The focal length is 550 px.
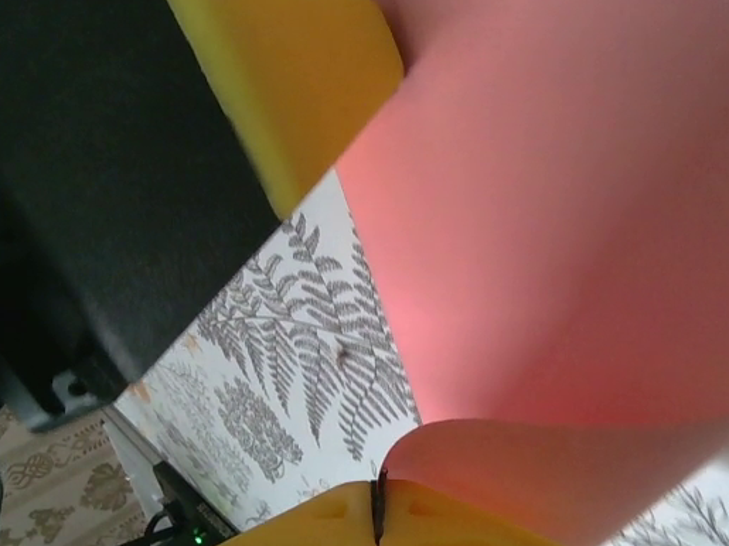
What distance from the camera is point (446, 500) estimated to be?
0.262ft

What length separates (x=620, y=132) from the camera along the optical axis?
0.254ft

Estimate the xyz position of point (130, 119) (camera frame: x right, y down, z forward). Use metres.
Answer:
(-0.030, -0.020, 0.072)

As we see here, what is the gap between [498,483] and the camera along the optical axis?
0.116 metres

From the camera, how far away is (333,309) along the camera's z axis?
0.502 ft

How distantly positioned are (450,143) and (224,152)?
0.142 feet

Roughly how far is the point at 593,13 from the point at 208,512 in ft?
1.283

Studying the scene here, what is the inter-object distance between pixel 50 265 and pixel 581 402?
0.296 ft

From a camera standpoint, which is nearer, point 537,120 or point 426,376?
point 537,120

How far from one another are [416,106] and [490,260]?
3.2 centimetres

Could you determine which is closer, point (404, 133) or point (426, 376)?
point (404, 133)

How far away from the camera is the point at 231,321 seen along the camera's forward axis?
213 mm

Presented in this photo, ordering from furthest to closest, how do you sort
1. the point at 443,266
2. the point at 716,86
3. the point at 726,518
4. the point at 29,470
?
the point at 29,470 > the point at 443,266 > the point at 726,518 > the point at 716,86

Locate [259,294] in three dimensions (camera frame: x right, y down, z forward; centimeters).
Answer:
(-3.5, 0.7, 18.5)

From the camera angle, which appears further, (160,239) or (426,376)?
(426,376)

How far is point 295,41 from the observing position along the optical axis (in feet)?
0.264

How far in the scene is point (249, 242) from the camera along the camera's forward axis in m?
0.079

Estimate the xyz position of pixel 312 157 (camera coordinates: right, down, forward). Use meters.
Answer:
(-0.008, -0.017, 0.081)

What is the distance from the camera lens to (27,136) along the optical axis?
2.70 inches

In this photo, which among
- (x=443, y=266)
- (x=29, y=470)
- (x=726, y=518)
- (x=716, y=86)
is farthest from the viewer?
(x=29, y=470)

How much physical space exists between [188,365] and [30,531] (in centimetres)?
48.2

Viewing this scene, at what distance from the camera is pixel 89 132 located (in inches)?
2.78

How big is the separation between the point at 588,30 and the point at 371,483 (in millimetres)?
73
